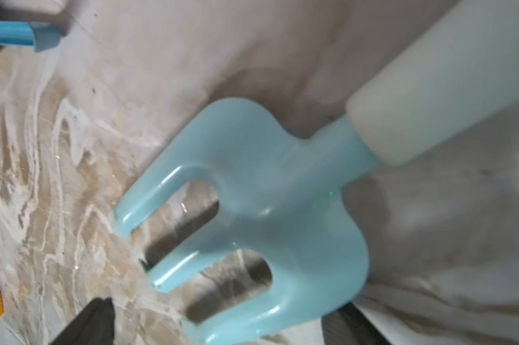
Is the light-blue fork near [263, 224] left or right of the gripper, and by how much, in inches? Right 0.5 inches.
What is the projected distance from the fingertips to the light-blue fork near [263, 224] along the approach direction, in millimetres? 10 millimetres.
